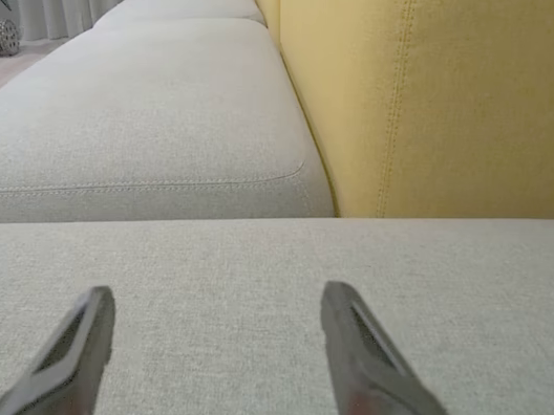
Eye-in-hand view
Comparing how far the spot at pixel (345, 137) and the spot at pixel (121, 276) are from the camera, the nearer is the spot at pixel (121, 276).
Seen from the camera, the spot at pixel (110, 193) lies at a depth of 558 mm.
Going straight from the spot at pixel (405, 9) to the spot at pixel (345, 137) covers 161 mm.
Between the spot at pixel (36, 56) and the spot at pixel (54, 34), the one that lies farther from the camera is the spot at pixel (54, 34).
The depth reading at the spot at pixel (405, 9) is 475 mm.
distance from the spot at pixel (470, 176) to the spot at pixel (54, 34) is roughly 3604 mm
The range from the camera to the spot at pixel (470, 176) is 527 mm.
